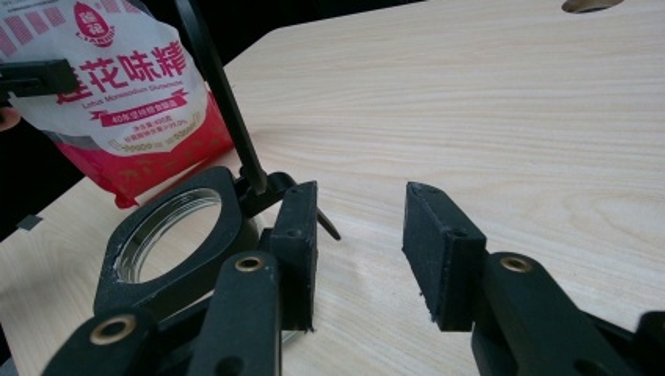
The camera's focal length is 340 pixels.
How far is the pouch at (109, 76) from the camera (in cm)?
26.4
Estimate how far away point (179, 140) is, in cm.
31.9
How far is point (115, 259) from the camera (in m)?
0.17
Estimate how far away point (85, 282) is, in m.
0.30
